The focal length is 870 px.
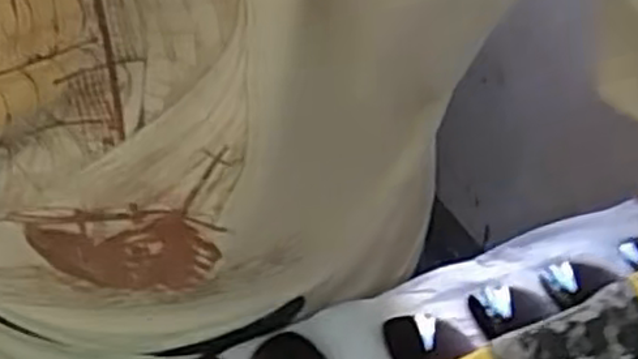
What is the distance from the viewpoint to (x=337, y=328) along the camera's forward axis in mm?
458

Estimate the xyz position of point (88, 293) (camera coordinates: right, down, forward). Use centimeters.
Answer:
(-9.9, 4.9, 36.4)

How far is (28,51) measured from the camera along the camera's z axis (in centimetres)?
26.6

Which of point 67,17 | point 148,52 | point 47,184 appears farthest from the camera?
point 47,184

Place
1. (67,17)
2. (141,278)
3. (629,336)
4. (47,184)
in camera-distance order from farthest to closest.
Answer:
(629,336) → (141,278) → (47,184) → (67,17)

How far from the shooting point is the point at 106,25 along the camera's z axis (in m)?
0.275

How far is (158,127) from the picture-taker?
312mm

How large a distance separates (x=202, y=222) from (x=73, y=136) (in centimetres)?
6.1

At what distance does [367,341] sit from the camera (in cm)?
45.6

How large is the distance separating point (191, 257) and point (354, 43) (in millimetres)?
115

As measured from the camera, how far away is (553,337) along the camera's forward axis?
0.446 m

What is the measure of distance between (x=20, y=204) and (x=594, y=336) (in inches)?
11.48

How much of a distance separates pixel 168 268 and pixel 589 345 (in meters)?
0.224

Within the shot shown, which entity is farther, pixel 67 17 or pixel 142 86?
pixel 142 86

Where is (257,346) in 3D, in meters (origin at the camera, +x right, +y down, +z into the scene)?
(-0.032, 0.087, 0.449)

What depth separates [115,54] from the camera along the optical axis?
287mm

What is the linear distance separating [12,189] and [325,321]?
0.641ft

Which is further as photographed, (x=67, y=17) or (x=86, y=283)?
(x=86, y=283)

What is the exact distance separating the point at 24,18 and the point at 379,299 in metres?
0.278

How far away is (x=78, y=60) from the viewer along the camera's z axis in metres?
0.281

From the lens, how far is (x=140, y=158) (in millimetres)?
320

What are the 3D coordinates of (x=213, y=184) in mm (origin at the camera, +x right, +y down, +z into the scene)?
(-40, 2, 324)

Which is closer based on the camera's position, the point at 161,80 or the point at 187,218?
the point at 161,80
